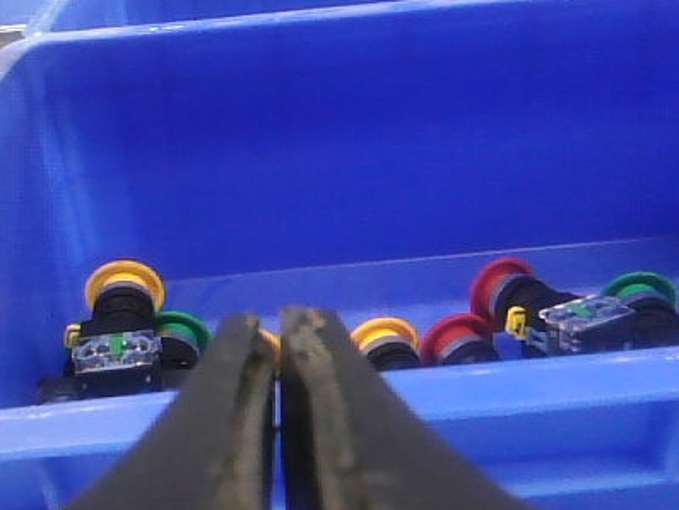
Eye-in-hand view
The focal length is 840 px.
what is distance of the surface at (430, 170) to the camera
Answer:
49.8 centimeters
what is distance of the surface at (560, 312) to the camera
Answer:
38.4 centimeters
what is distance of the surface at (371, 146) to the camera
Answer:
48.6 centimeters
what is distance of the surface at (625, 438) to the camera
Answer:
19.3 centimeters
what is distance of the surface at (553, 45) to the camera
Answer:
46.8 centimeters
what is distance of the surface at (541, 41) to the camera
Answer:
46.6 centimeters
